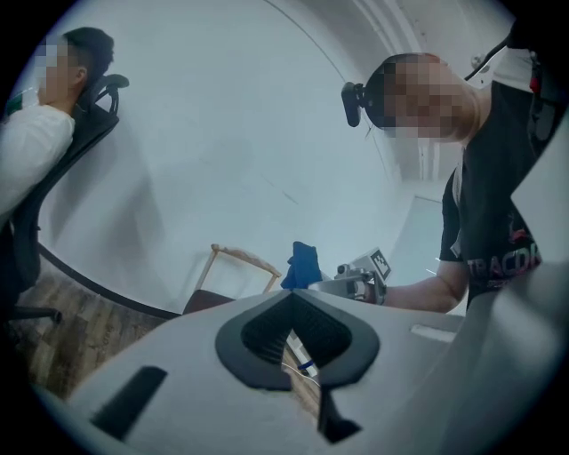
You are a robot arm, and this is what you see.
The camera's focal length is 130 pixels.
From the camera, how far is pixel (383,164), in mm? 1357 mm
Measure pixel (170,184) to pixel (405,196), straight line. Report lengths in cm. 275.7 cm
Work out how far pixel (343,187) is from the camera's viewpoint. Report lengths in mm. 1058 mm
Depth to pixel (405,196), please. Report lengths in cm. 173.3 cm
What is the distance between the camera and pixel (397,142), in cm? 147.0 cm
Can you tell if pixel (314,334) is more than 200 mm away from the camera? No
